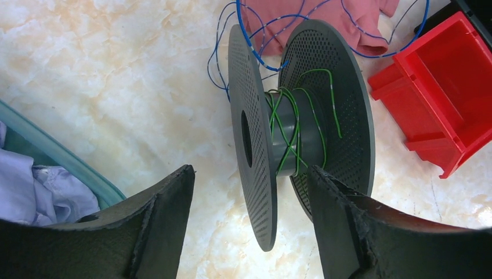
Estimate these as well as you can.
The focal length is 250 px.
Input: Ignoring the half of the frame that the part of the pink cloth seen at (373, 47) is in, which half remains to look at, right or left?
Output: left
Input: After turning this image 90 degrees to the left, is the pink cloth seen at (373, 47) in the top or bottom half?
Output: top
